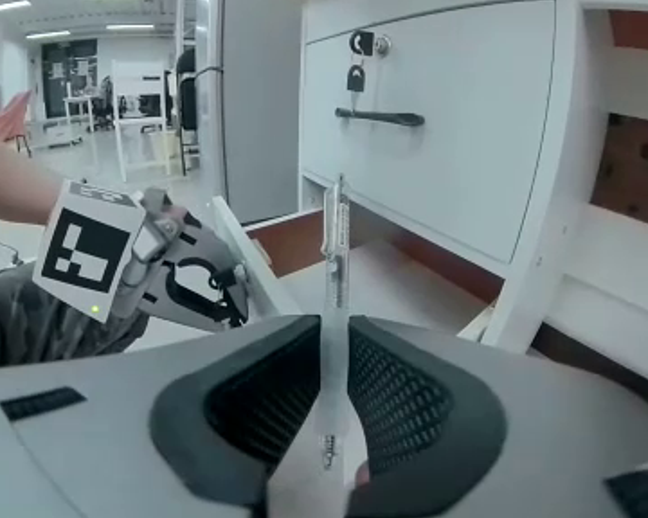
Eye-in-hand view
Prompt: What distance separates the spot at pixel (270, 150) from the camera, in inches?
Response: 44.9

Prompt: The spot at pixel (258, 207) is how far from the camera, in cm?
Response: 125.6

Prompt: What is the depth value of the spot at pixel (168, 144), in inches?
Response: 77.4

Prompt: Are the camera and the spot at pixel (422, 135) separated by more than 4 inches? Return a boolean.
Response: True

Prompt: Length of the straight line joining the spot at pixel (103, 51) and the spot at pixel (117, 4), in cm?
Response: 91.9

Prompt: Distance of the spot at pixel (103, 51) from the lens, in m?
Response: 3.212

